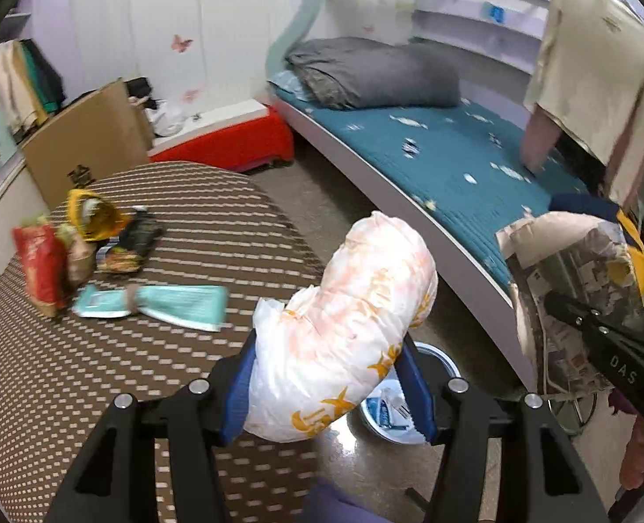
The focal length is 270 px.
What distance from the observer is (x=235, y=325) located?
16.9 cm

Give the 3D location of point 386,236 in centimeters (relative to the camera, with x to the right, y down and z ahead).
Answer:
(2.5, -1.0, 10.5)

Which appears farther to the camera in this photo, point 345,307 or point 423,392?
point 345,307

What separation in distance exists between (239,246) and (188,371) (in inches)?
4.17

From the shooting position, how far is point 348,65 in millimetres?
1015

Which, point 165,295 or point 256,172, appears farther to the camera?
point 256,172

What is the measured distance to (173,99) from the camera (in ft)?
3.966

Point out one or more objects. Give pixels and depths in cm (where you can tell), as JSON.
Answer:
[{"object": "blue bin", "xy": [389, 394]}, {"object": "dotted table", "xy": [104, 366], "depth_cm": 14.3}, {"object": "white-and-orange bag", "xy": [351, 322], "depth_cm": 9.7}]

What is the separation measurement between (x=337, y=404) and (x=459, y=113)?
161.6 centimetres

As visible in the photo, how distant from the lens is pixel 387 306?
0.098 metres

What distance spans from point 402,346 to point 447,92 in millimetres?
1594

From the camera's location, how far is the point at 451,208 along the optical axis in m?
0.660

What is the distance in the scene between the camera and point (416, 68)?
1066 millimetres

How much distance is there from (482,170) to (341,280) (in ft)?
3.112

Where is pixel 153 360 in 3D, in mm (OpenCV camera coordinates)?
(-116, 67, 151)

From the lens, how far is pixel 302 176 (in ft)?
4.935

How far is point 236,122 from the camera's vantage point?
1.263 meters

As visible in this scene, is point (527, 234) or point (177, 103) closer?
point (527, 234)
